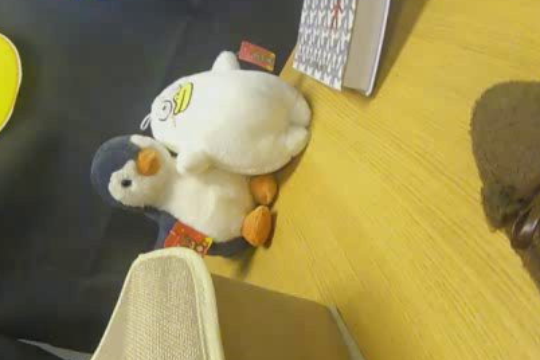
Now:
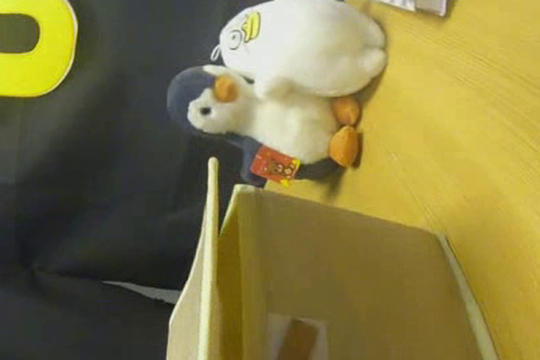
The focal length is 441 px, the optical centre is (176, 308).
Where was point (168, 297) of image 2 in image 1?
[79, 359]
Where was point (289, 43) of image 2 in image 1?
[216, 118]
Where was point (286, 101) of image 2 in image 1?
[206, 178]
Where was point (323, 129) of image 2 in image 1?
[238, 208]
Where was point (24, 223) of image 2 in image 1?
out of view
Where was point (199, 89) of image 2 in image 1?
[123, 160]
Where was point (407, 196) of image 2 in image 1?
[311, 280]
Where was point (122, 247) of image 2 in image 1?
[38, 308]
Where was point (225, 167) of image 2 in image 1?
[142, 238]
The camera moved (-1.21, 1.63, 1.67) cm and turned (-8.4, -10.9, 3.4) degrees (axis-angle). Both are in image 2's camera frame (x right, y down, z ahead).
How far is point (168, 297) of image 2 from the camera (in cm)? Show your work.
Same point in image 1: (79, 359)
Lens distortion: too large to triangulate
Depth by eye ≈ 117.7 cm
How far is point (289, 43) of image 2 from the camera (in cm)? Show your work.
Same point in image 1: (216, 118)
Lens distortion: too large to triangulate
Depth by eye ≈ 37.7 cm
